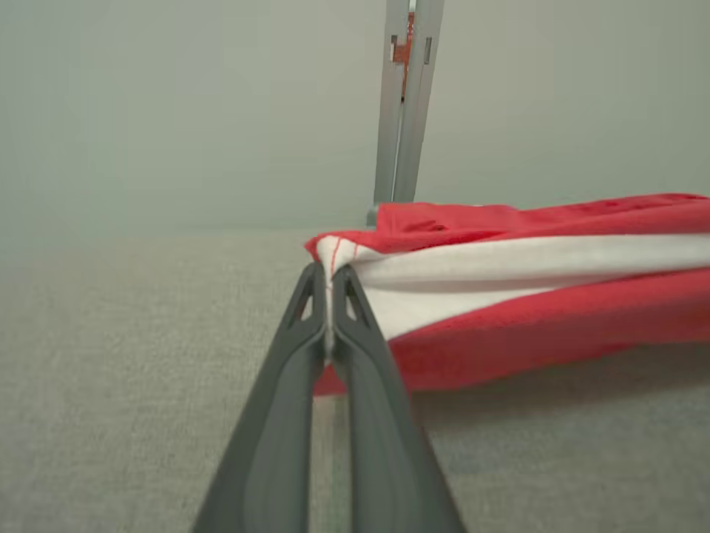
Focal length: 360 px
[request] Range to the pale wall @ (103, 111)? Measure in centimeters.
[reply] 49.1cm
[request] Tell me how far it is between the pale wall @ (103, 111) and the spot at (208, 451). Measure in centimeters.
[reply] 55.0cm
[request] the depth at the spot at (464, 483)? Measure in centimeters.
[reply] 15.9cm
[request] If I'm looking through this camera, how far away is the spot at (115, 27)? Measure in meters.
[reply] 0.435m
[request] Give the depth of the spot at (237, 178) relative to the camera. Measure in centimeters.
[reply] 57.8cm
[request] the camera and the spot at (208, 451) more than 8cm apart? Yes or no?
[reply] Yes
